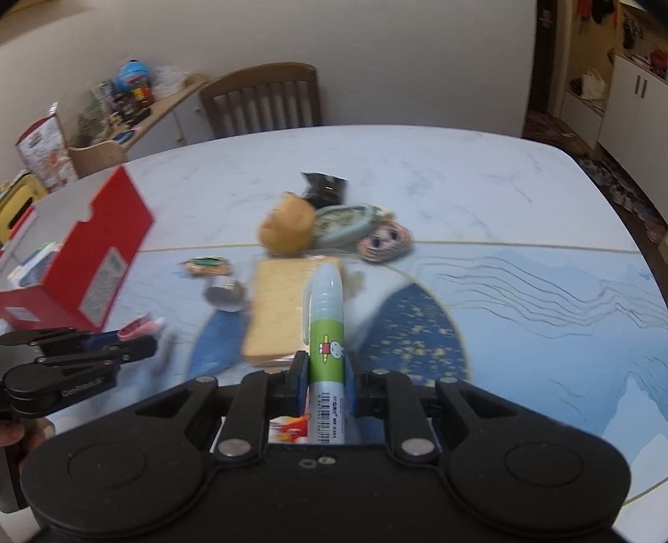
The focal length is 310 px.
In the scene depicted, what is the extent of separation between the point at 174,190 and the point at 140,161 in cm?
25.7

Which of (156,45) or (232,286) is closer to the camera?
(232,286)

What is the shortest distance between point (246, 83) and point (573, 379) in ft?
3.992

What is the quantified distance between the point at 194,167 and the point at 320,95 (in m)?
0.772

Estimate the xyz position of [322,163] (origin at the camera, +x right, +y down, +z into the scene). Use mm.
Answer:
(-8, -180, 439)

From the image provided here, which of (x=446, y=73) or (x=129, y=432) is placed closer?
(x=129, y=432)

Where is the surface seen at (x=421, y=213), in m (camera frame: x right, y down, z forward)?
(0.109, -0.083, 0.346)

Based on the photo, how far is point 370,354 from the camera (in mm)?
249

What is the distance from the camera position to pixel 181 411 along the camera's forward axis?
0.068 meters

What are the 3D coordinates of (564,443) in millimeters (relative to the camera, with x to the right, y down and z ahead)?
(52, 35, 47)

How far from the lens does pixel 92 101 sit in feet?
2.212

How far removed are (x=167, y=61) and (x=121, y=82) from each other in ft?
0.684

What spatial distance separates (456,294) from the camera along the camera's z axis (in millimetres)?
273

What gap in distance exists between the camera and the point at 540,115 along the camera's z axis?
2074 mm

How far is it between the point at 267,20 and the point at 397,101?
23.12 inches

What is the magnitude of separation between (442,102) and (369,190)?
3.085 ft

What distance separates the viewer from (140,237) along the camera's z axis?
382mm

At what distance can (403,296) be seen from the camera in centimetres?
28.1

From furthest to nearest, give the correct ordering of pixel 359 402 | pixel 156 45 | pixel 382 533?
pixel 156 45, pixel 359 402, pixel 382 533

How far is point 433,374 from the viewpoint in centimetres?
23.0

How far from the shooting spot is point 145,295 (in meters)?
0.324

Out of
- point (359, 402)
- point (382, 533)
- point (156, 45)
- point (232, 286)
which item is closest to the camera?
point (382, 533)

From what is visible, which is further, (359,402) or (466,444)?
(359,402)
